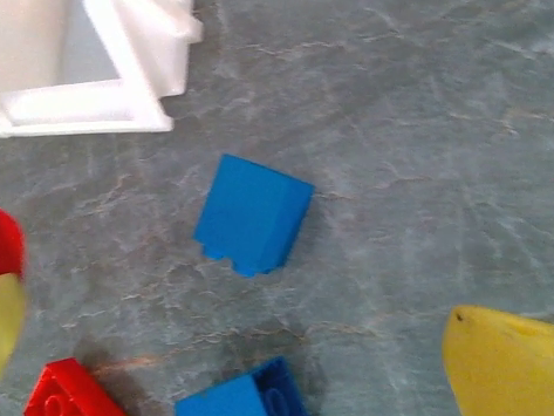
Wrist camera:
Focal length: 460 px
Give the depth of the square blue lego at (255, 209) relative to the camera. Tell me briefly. Maybe 17.9 centimetres.
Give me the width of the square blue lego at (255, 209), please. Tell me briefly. roughly 4.2 centimetres
